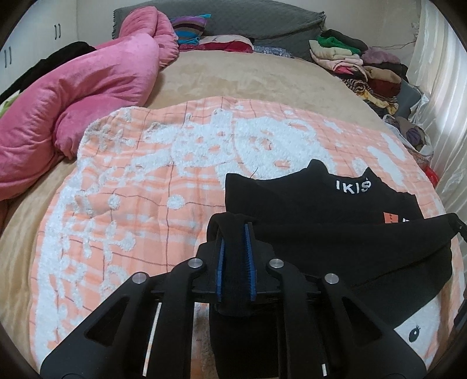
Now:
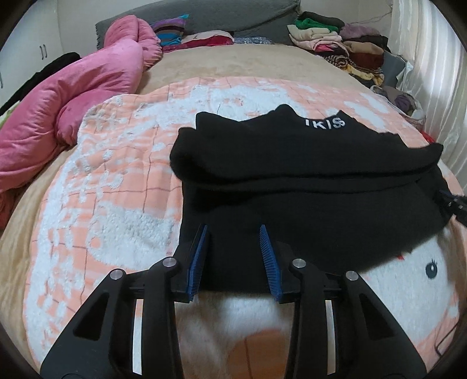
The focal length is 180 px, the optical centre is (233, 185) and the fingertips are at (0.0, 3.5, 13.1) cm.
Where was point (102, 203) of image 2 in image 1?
[112, 268]
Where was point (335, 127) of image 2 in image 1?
[363, 191]
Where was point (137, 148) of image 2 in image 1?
[150, 199]
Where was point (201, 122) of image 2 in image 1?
[231, 186]
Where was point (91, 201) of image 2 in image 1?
[98, 259]
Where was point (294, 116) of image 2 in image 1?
[325, 176]
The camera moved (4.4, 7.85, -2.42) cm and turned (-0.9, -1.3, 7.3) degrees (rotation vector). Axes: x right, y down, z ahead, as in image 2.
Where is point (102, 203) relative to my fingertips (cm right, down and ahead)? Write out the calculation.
Same point in image 1: (112, 268)
Lens distortion: too large to triangulate
Depth by eye ≈ 17.2 cm
Right of the camera ≈ -15.6 cm
Down from the camera ≈ 2.1 cm
Offset = (right, down, depth) − fingertips = (-15.6, 2.1, 17.2) − (0.0, 3.5, 13.1) = (-15.6, -1.4, 4.1) cm
Between the fingers? no
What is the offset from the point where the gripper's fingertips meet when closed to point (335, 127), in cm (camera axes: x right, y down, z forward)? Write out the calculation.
Same point in image 1: (363, 191)
Lens distortion: too large to triangulate
Depth by eye ≈ 26.0 cm
Right of the camera ≈ 17.5 cm
Down from the camera ≈ -9.9 cm
Offset = (right, down, depth) − fingertips = (17.5, -9.9, 26.0) − (0.0, 3.5, 13.1) = (17.5, -13.4, 12.9) cm
Between the fingers? no
